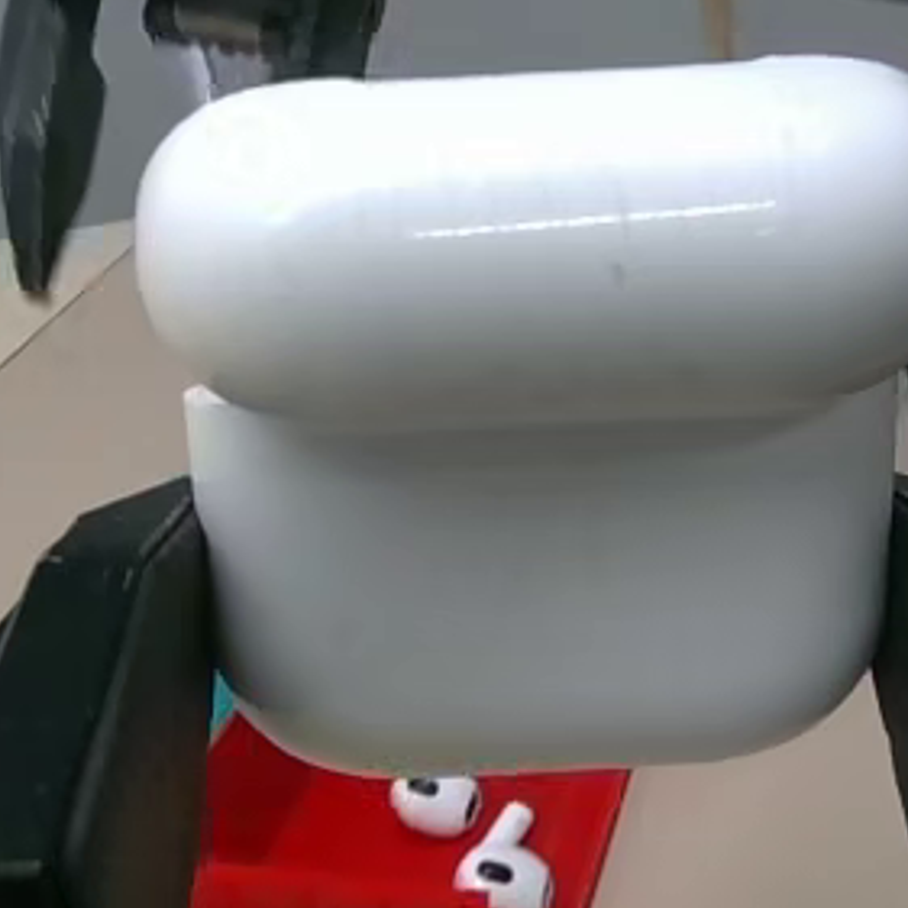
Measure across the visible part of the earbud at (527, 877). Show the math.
Physical size ≈ 1.6 cm
Endpoints: (485, 841), (551, 898)
Size in the image = sqrt((551 - 485)^2 + (898 - 841)^2) = 87 px
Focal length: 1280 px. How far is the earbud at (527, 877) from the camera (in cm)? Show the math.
Distance from the camera = focal length * physical size / size in the image = 1280 * 1.6 / 87 = 23.5 cm
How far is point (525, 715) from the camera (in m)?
0.09
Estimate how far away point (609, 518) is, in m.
0.09
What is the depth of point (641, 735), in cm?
9.1
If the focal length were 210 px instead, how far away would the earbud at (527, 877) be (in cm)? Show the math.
Distance from the camera = focal length * physical size / size in the image = 210 * 1.6 / 87 = 3.9 cm
